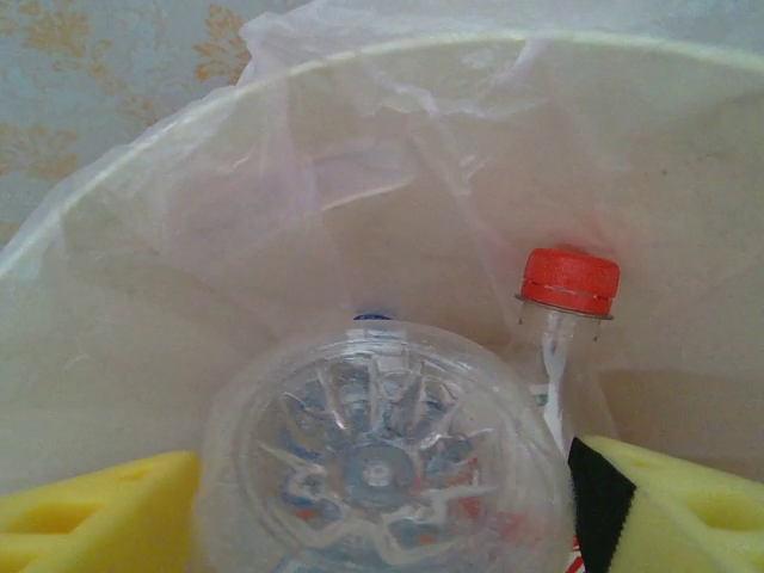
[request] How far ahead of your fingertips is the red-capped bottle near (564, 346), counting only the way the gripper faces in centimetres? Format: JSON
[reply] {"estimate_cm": 6.7}
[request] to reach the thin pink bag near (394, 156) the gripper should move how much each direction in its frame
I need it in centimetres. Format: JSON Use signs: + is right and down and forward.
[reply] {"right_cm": 0.3, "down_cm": -4.8, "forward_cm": 6.2}
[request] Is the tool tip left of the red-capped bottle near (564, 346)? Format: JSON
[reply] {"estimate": true}
